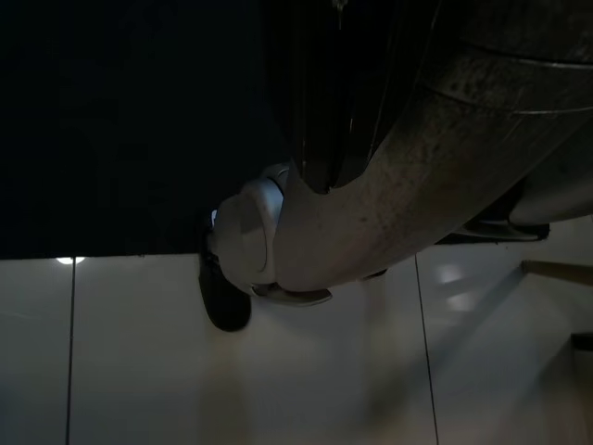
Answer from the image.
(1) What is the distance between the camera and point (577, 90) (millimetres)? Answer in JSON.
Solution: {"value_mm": 89}
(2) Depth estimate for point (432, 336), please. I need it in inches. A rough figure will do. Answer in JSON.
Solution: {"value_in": 27}
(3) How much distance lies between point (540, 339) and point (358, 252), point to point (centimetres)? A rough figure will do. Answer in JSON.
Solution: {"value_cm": 86}
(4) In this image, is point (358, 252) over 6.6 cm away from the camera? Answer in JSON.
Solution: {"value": true}
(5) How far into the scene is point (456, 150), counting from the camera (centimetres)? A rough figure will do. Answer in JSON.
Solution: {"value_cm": 11}
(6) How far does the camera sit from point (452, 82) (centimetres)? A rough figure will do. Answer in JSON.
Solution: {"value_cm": 9}
